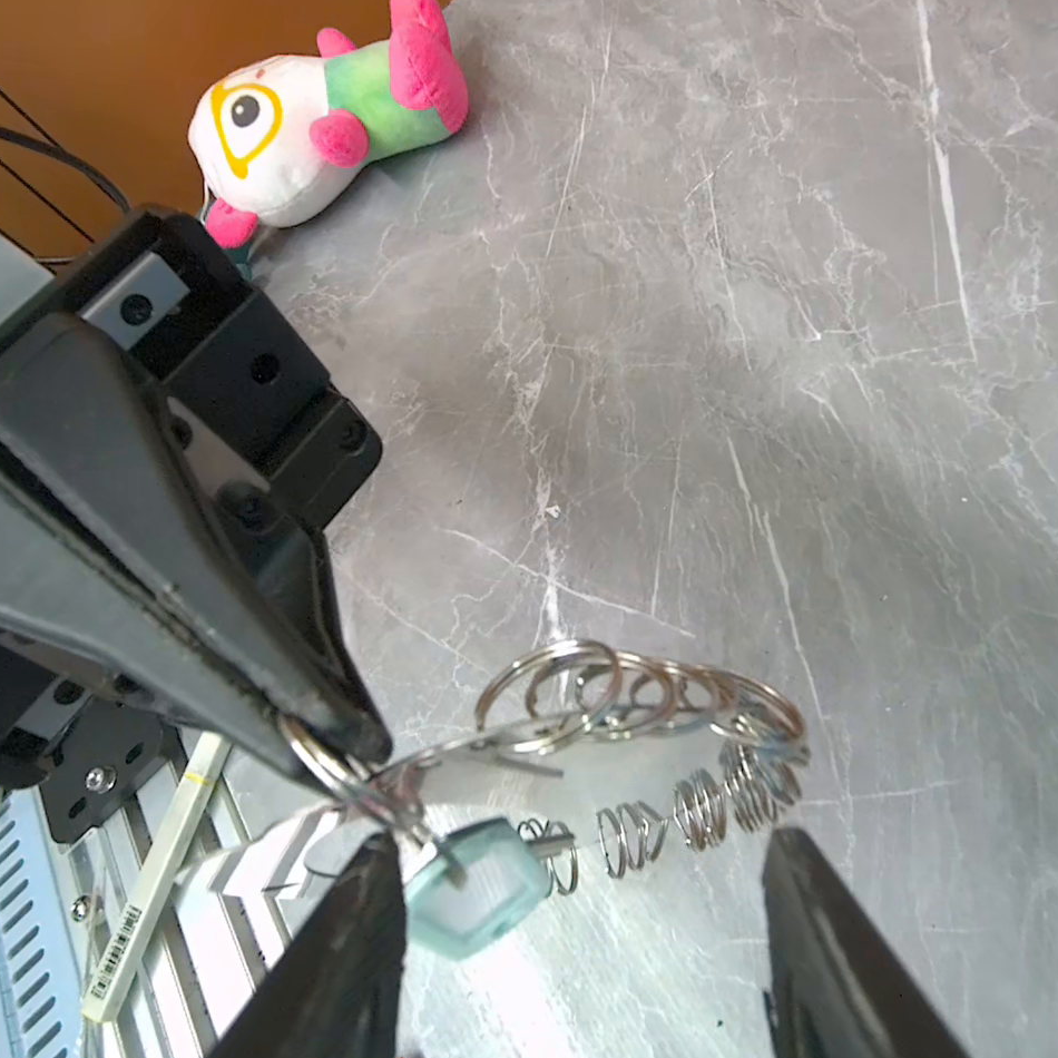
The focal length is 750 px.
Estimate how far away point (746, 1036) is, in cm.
25.5
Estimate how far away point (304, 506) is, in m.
0.169
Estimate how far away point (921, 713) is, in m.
0.283
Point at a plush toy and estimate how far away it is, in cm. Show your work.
Location: (293, 118)
Edges: (206, 183), (450, 43)
Size in the image = sqrt((450 - 206)^2 + (183 - 43)^2) = 281 px
Real size ≈ 17.8 cm
Depth = focal length * real size / size in the image = 750 * 17.8 / 281 = 47.5 cm
